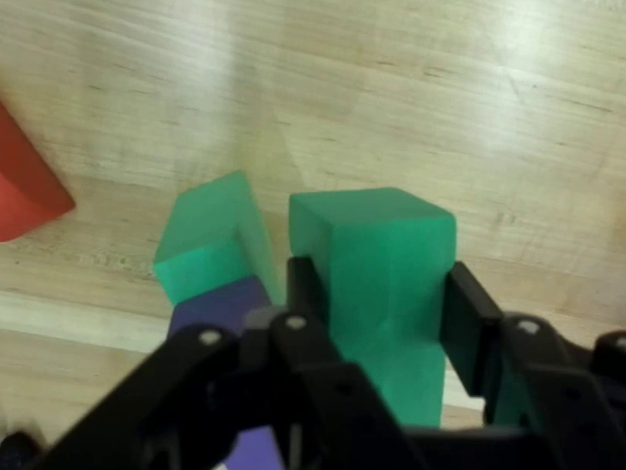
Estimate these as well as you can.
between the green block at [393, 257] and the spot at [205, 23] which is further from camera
spot at [205, 23]
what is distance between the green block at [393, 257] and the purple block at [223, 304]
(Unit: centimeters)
9
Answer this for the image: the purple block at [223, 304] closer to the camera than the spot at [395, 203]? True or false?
false
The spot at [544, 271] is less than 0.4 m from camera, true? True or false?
true
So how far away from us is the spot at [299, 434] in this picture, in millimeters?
102
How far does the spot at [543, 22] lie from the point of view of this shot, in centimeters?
26
